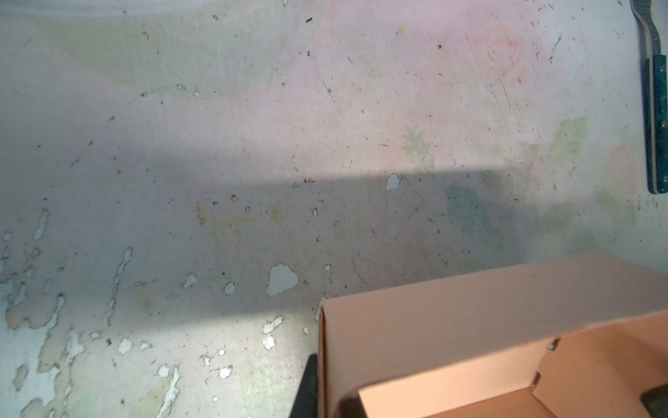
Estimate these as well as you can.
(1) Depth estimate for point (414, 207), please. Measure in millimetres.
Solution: I'd estimate 174mm.
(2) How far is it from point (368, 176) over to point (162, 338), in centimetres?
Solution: ~16.3cm
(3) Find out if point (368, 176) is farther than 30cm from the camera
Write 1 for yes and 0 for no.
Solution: 0
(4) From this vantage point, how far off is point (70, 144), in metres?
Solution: About 0.136m.
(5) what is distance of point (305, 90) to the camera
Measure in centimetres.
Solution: Around 16.1cm.
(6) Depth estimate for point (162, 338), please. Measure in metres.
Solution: It's 0.142m away.
